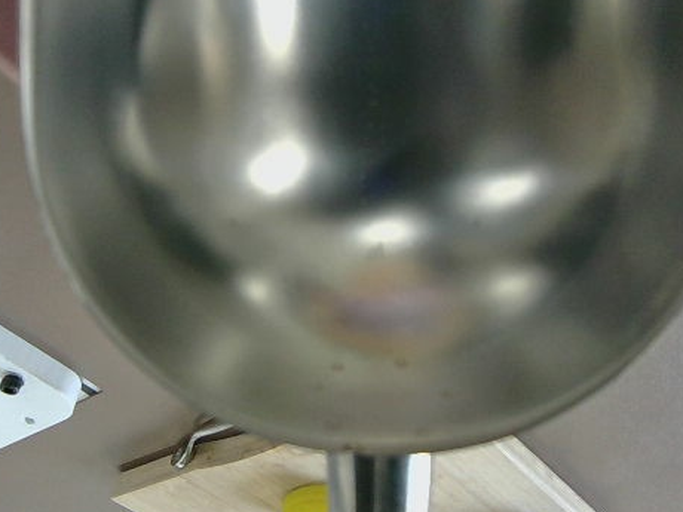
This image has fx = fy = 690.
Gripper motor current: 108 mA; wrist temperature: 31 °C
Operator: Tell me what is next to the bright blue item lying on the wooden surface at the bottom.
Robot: The bright item on the wooden surface is yellow, not blue, and it is beside a shiny metallic upright part.
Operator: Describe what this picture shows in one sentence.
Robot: A shiny, rounded metal object fills most of the close-up view, with a pale wooden surface, a bit of something yellow and a white piece with a dark round fitting visible beyond it on a grey-brown background.
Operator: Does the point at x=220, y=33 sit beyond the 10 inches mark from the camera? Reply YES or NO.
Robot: NO
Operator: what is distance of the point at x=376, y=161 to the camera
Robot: 4.7 inches
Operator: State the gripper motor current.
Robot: 108 mA
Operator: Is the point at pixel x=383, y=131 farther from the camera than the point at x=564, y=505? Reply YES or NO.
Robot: NO
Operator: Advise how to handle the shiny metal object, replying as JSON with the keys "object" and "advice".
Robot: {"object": "shiny rounded metal object", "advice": "Grip it firmly but gently, since its smooth surface may slip, and avoid scratching it."}
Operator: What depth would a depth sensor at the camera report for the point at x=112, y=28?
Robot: 4.4 inches
